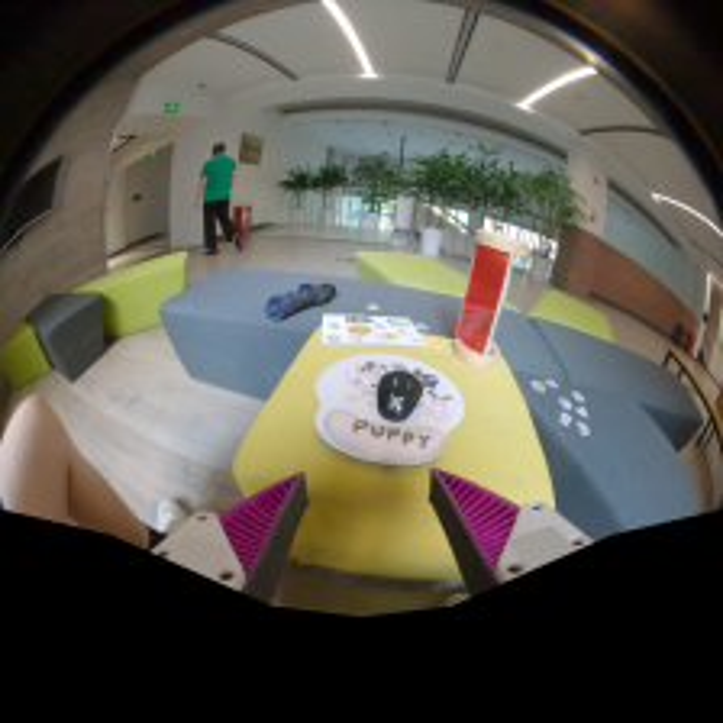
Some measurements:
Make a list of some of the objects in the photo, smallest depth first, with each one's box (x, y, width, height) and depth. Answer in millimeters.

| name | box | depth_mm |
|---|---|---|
| black computer mouse | [378, 371, 45, 52] | 379 |
| red hourglass | [455, 229, 74, 139] | 463 |
| blue-gray ottoman | [158, 268, 304, 132] | 779 |
| green bench | [526, 290, 87, 52] | 1218 |
| green bench | [355, 252, 113, 45] | 1273 |
| green potted plant | [523, 168, 61, 113] | 2974 |
| green potted plant | [407, 148, 64, 110] | 3207 |
| green potted plant | [352, 155, 48, 74] | 5161 |
| green potted plant | [310, 165, 39, 61] | 5270 |
| green potted plant | [278, 168, 35, 55] | 5342 |

